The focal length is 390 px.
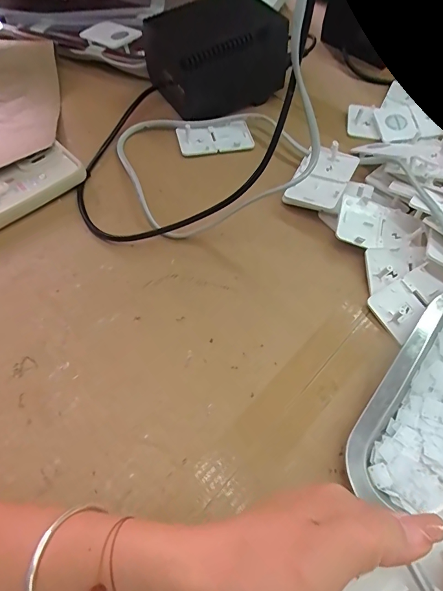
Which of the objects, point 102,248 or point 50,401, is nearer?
point 50,401

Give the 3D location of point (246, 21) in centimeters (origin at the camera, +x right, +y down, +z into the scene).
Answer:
(2.8, -30.8, 44.5)

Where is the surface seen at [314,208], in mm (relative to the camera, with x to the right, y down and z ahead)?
(97, -90, 407)

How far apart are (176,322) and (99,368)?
7.4 cm

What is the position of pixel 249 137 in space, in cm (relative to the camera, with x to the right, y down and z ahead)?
(3.4, -19.1, 47.6)

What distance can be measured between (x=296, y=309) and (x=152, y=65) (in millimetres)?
373

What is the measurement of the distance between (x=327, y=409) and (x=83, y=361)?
0.653 ft

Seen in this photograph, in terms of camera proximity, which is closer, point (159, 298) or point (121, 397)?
point (121, 397)

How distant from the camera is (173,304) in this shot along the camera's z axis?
34.8 centimetres

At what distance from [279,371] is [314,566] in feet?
0.56

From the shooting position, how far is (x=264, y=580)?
0.15 metres

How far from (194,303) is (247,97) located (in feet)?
1.00

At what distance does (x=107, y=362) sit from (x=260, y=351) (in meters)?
0.12

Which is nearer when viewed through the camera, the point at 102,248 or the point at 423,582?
the point at 423,582

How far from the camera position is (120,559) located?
181 millimetres

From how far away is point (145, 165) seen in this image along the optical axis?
451mm

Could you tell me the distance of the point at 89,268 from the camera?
362 millimetres

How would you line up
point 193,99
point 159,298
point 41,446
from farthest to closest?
point 193,99 > point 159,298 > point 41,446

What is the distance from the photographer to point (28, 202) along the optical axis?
15.46 inches

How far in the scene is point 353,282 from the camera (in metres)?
0.37

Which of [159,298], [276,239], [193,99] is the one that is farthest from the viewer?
[193,99]

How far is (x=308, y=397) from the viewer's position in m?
0.30

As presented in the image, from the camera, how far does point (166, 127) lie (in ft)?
1.55
